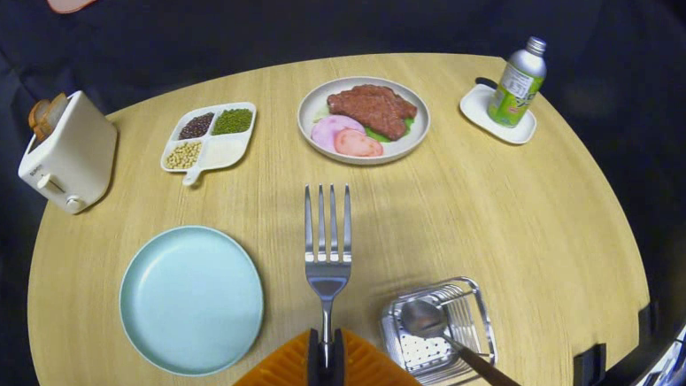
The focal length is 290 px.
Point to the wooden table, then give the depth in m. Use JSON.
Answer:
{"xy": [505, 221], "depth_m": 0.339}

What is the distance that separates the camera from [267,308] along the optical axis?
11.61 inches

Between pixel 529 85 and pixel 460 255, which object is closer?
pixel 460 255

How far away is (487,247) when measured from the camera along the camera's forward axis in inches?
12.63

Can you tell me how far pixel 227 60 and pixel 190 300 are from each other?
2.089ft

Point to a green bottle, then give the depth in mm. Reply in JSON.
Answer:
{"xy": [519, 84], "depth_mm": 359}

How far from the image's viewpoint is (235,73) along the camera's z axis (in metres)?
0.66

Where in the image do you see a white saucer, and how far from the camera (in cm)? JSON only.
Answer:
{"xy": [479, 116], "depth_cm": 45.2}

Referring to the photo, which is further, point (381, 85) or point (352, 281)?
point (381, 85)

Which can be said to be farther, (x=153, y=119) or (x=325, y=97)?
(x=153, y=119)

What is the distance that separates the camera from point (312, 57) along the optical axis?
2.133 feet

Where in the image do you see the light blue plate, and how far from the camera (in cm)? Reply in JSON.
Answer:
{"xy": [191, 299], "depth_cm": 29.7}

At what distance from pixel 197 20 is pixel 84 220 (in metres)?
0.55

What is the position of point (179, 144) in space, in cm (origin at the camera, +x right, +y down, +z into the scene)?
(-28.5, -10.3, 44.8)

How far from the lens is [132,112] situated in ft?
1.88

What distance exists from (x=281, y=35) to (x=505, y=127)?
0.53 metres

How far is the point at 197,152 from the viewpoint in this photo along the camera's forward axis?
0.43 m

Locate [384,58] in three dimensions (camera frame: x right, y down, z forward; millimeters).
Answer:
(97, -349, 588)

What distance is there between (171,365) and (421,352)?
11.34 inches

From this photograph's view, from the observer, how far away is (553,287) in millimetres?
279

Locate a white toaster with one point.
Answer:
(69, 155)

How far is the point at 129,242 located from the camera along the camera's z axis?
35.2cm

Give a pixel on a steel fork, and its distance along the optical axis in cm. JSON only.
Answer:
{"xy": [328, 273], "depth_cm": 14.6}
